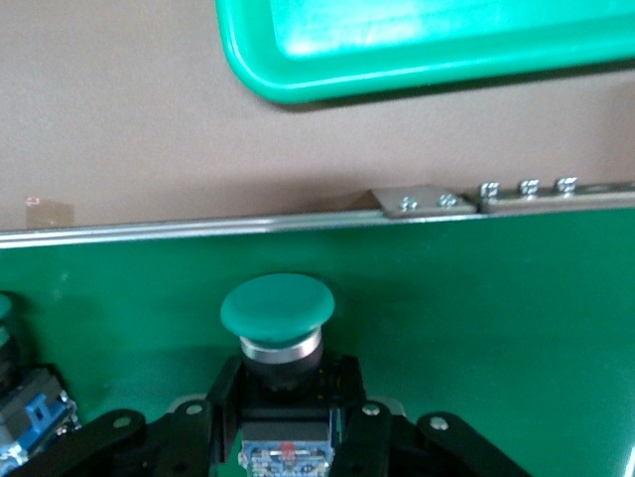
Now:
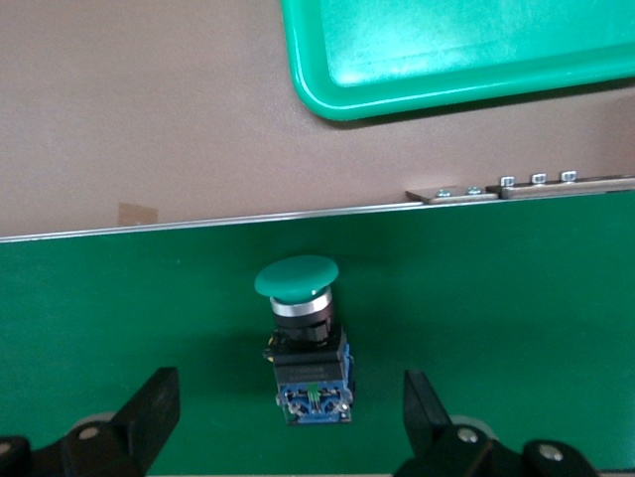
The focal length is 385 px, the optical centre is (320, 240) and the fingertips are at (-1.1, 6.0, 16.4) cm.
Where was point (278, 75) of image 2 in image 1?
[212, 41]
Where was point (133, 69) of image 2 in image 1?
[27, 26]
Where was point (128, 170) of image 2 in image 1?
[33, 157]
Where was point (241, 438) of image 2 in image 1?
out of view
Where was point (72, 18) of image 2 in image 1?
out of view
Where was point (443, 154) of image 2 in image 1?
[416, 146]
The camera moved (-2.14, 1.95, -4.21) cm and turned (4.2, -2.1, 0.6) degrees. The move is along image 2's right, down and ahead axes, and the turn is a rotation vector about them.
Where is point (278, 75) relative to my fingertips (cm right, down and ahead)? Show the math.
Same point in image 1: (212, 41)
Lens distortion: small
Without the rotation = (212, 41) rotated by (-4.2, 2.1, -0.6) degrees = (229, 78)
Parallax in x = 229 - 278 = -49 px
Pixels from centre = 229 - 320 = -91 px
Depth = (focal length * move right - pixels from centre * move ahead) / parallax = (385 * (-2.14) - (-91) * (-4.21)) / (-49) = (-823.9 - 383.11) / (-49) = -1207.01 / (-49) = 24.6 cm
Right of the camera = (x - centre x) * depth / focal length = (278 - 320) * 24.6 / 385 = -2.7 cm
Down from the camera = (y - centre y) * depth / focal length = (75 - 240) * 24.6 / 385 = -10.5 cm
From the fingertips = (right, down, depth) - fingertips = (-2.7, -10.5, 24.6) - (-1.1, 6.0, 16.4) = (-1.6, -16.5, 8.2) cm
Between the fingers? no
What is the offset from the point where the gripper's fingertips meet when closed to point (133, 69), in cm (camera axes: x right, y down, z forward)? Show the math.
Same point in image 1: (27, 26)
Lens distortion: small
Without the rotation = (27, 26) rotated by (-4.2, 2.1, -0.6) degrees = (57, 69)
Parallax in x = 57 - 133 = -76 px
Pixels from centre = 57 - 320 = -263 px
Depth = (focal length * move right - pixels from centre * move ahead) / parallax = (385 * (-2.14) - (-263) * (-4.21)) / (-76) = (-823.9 - 1107.23) / (-76) = -1931.13 / (-76) = 25.4 cm
Right of the camera ≈ -12.5 cm
Down from the camera ≈ -11.4 cm
From the fingertips = (right, down, depth) - fingertips = (-12.5, -11.4, 25.4) - (-1.1, 6.0, 16.4) = (-11.4, -17.4, 9.0) cm
Between the fingers? no
